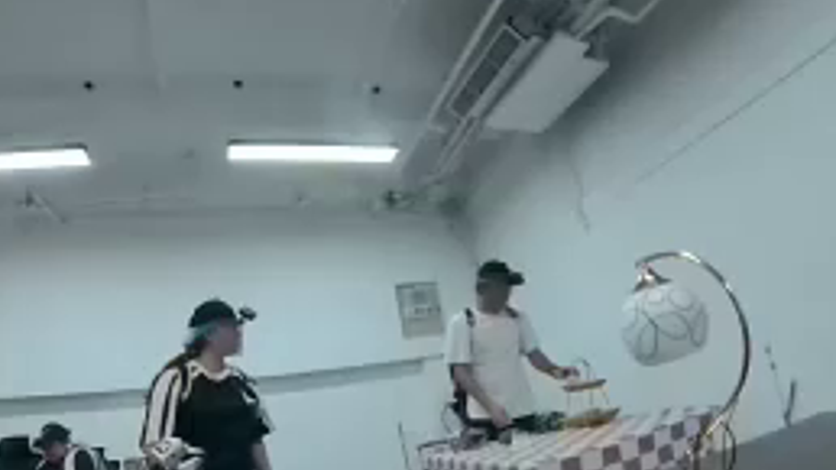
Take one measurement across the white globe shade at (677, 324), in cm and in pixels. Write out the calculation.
True span ≈ 12.1 cm
Edge pixels: (623, 324), (708, 324)
Span in pixels = 708 − 623 = 85 px
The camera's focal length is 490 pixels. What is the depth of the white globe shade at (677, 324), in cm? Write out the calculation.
Distance from the camera = focal length × true span ÷ span in pixels = 490 × 12.1 ÷ 85 = 69.8 cm
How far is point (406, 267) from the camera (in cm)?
470.8
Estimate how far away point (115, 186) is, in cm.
364.1
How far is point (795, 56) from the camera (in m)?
1.902
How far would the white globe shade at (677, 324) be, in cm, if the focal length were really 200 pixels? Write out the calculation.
Distance from the camera = focal length × true span ÷ span in pixels = 200 × 12.1 ÷ 85 = 28.5 cm
